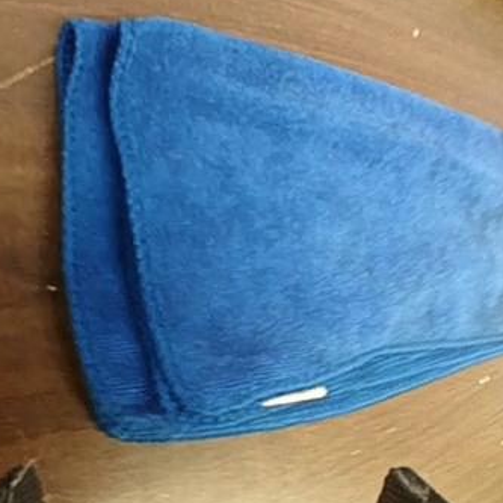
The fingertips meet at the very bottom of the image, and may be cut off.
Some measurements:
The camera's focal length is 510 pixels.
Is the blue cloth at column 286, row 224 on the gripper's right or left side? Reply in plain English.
To line up with the blue cloth at column 286, row 224, the gripper must shift right.
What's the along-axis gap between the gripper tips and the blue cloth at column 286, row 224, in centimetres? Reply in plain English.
Projected onto the approach axis, the distance from the fingertips to the blue cloth at column 286, row 224 comes to 10.2 centimetres.
